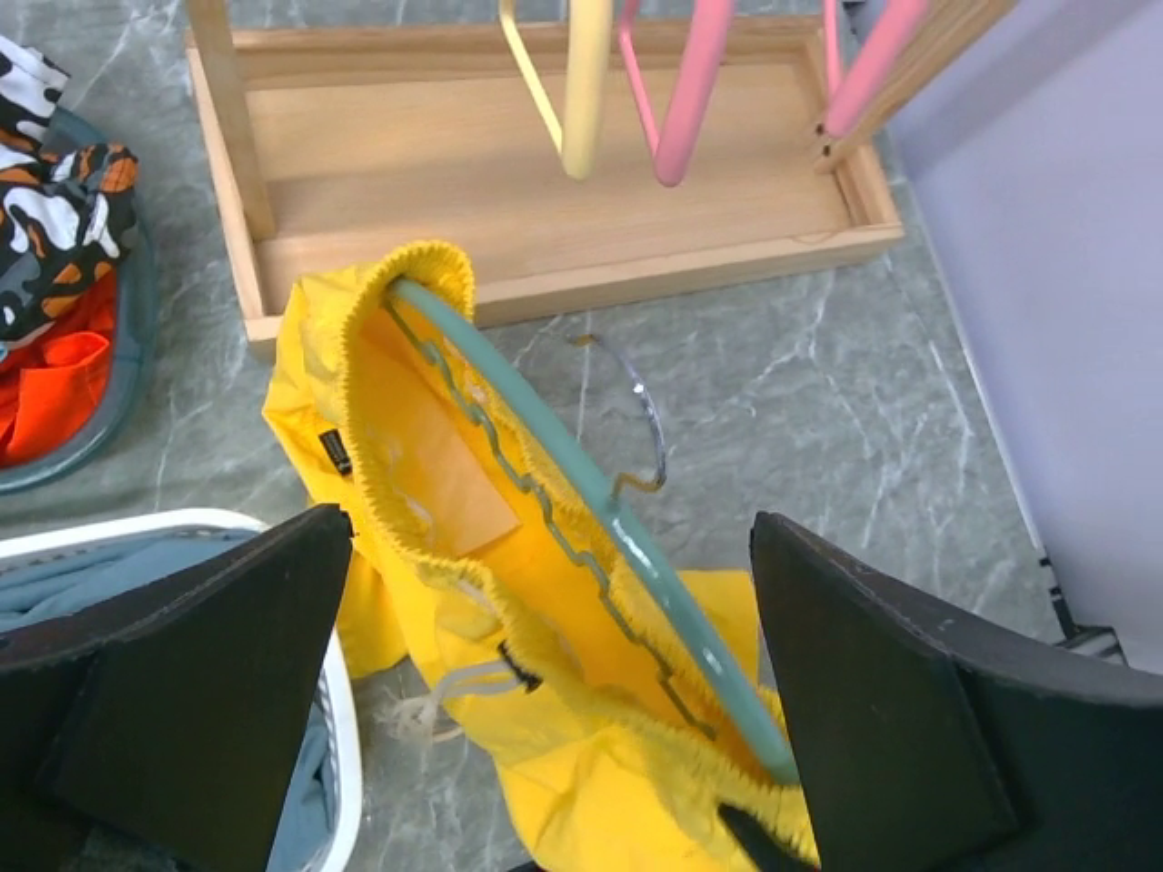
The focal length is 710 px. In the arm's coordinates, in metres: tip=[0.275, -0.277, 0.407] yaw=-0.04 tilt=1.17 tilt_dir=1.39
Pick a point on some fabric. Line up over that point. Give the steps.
Fabric: at (66, 204)
Going straight down, the gripper lands at: (397, 598)
Gap right in the image ≈ -0.208 m
Gap up in the image ≈ 0.205 m
Image right, in the arm's axes = (cos(yaw), sin(yaw)) = (cos(-0.04), sin(-0.04)) = (0.999, -0.040)
Image up, in the arm's axes = (-sin(yaw), cos(yaw)) = (0.040, 0.999)
Move = gap right · image right + gap up · image up = -0.208 · (0.999, -0.040) + 0.205 · (0.040, 0.999) = (-0.200, 0.213) m
Target = tip + move = (0.275, -0.277) + (-0.200, 0.213) = (0.075, -0.064) m
Length of the move = √((-0.200)² + 0.213²) = 0.292 m
Lined up before the move (within 0.02 m)? 0.292 ≥ 0.02, so no
